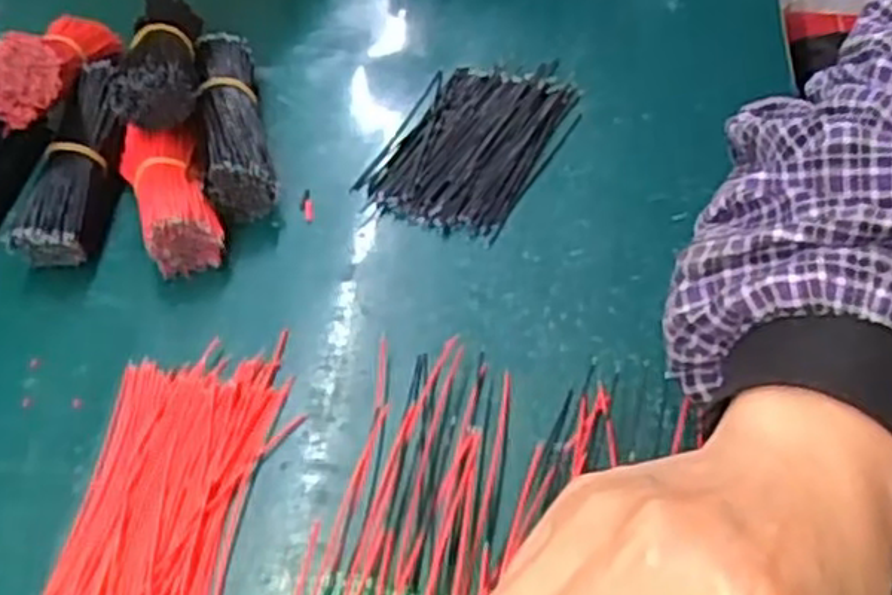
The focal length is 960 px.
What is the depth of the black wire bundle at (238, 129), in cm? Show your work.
Edge pixels: (222, 33), (246, 225)
True span ~ 9.1 cm
Span in pixels = sqrt((246 - 222)**2 + (225 - 33)**2) = 193 px
Depth = focal length * true span / span in pixels = 960 * 9.1 / 193 = 45.3 cm
